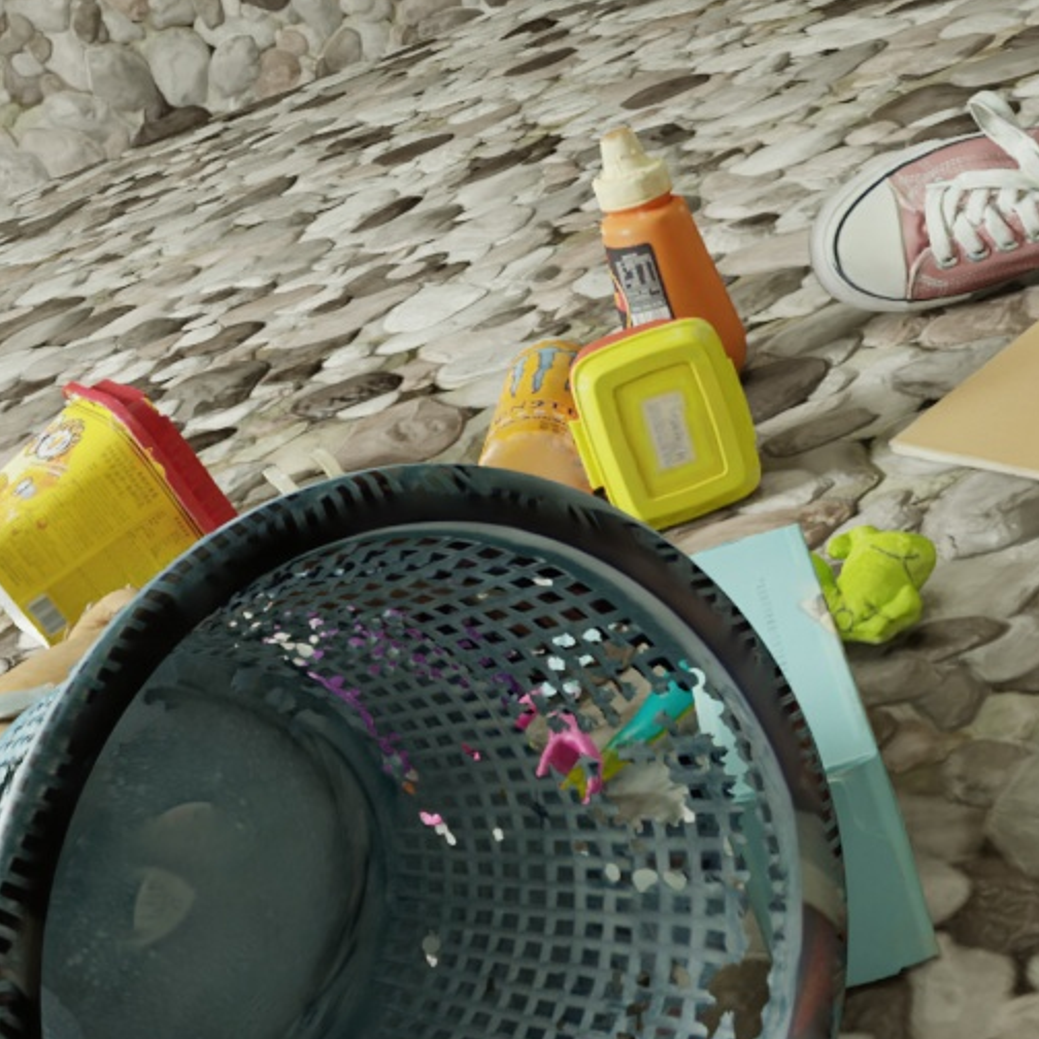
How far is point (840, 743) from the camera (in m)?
0.59
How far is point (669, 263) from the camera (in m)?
0.99
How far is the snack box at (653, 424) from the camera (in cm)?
90.8
